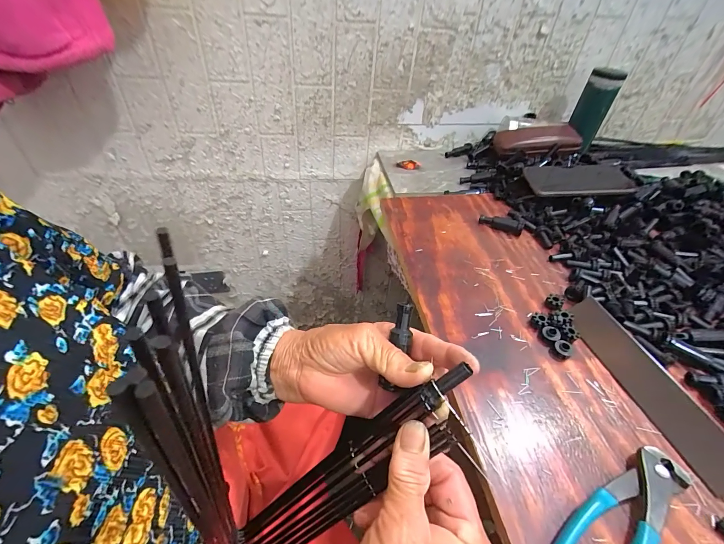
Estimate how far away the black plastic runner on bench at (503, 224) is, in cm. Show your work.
Edges: (480, 216), (522, 230)
True span ~ 7.0 cm
Apparent span = sqrt((522 - 480)**2 + (230 - 216)**2) = 44 px
Focal length ~ 320 px
Distance = focal length * true span / apparent span = 320 * 7.0 / 44 = 50.9 cm
